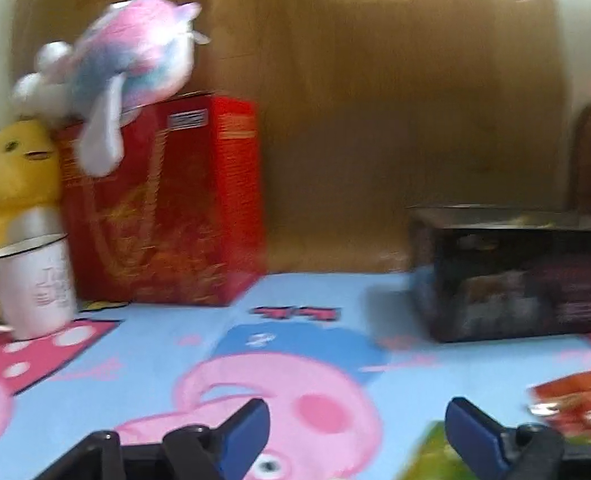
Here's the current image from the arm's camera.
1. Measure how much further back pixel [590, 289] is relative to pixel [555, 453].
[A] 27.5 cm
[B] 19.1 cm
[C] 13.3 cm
[B] 19.1 cm
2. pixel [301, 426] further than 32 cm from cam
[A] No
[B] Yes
[A] No
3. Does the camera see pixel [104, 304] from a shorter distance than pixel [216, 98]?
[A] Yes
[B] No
[B] No
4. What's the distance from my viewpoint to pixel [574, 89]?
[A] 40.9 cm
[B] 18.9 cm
[A] 40.9 cm
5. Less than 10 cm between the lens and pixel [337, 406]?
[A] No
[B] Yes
[A] No
